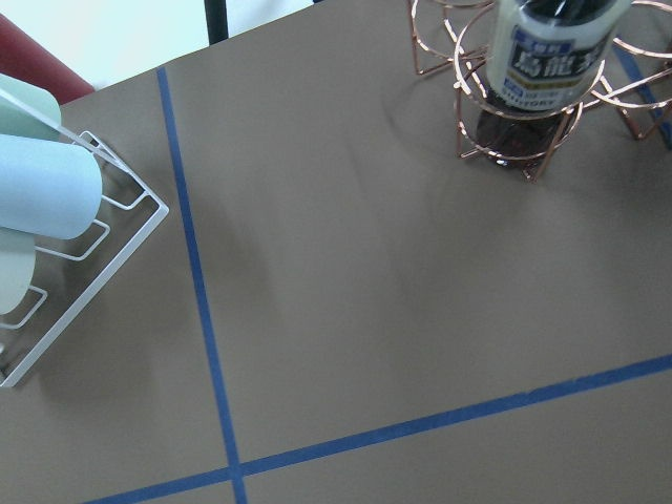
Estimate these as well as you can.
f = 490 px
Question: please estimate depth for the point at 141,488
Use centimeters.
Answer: 40.4 cm

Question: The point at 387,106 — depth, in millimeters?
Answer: 433 mm

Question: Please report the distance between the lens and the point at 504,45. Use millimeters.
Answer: 256 mm

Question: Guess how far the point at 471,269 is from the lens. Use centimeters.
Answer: 38.3 cm

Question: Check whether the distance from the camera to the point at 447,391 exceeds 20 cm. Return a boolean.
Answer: true

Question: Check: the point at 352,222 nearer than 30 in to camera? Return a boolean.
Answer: true

